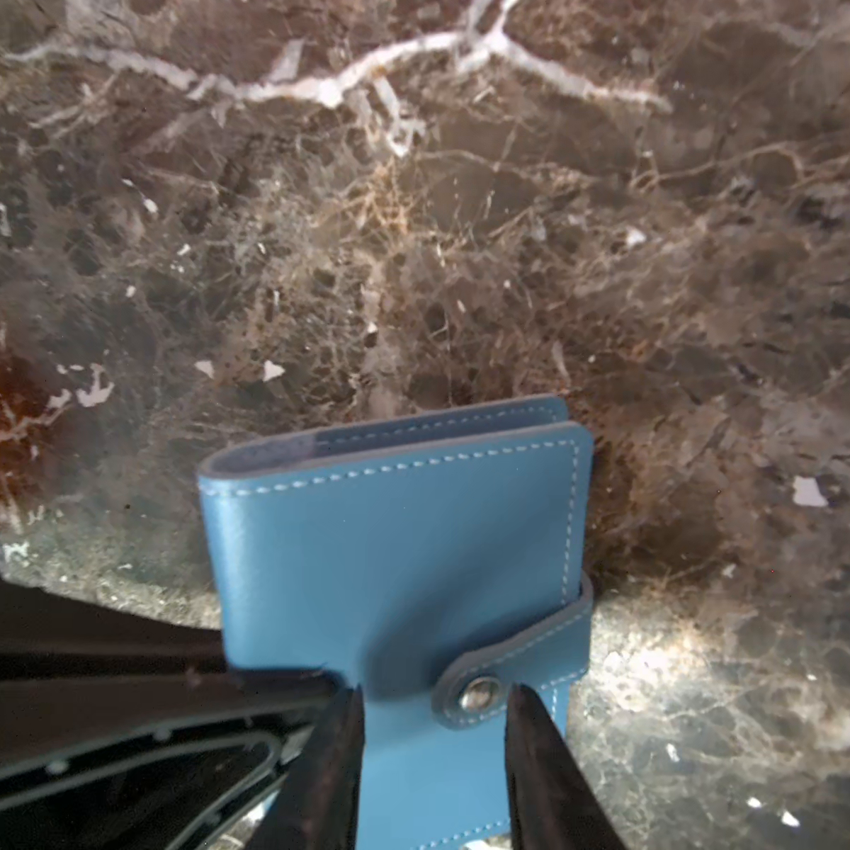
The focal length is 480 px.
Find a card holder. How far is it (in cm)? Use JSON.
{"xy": [395, 538], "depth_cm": 8.8}
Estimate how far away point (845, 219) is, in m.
0.100
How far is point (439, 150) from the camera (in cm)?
12.7
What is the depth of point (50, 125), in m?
0.175
